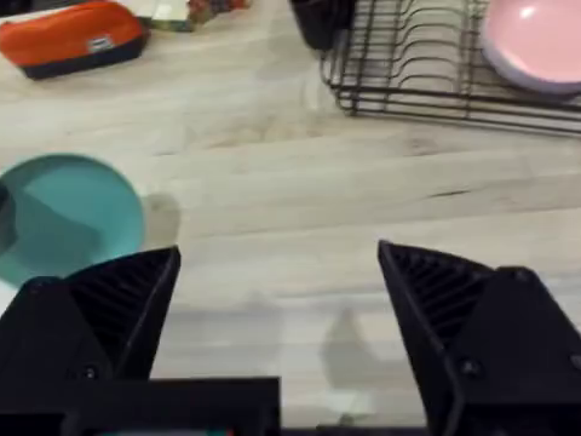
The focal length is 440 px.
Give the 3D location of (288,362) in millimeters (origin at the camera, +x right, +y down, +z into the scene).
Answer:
(-3, 180, 553)

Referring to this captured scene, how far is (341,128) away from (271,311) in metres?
0.27

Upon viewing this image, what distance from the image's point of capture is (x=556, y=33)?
58.3 centimetres

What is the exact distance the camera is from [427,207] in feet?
1.91

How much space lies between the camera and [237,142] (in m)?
0.65

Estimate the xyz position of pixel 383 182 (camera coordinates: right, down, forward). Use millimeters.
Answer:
(124, -48, 601)

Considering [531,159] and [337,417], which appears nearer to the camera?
[337,417]

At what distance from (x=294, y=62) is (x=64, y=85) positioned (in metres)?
0.39

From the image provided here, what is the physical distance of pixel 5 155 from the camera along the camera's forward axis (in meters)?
0.70

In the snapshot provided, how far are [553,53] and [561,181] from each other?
16.2cm

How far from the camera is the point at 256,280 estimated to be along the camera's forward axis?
1.926 ft

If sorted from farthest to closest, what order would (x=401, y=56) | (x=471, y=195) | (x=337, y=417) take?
(x=401, y=56) → (x=471, y=195) → (x=337, y=417)

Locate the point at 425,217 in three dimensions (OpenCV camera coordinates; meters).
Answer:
(0.174, -0.001, 0.579)

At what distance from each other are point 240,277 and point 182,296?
0.08m

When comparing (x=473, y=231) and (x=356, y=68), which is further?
(x=356, y=68)

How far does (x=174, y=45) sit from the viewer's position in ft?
2.37

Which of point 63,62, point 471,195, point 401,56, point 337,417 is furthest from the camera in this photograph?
point 63,62

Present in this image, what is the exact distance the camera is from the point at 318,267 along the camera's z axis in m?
0.58

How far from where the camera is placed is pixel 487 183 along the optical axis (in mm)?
582

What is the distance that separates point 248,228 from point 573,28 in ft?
1.62

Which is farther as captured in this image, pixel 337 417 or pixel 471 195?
pixel 471 195

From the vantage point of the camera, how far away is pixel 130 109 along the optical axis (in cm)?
69.5

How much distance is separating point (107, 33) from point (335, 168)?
0.42 m
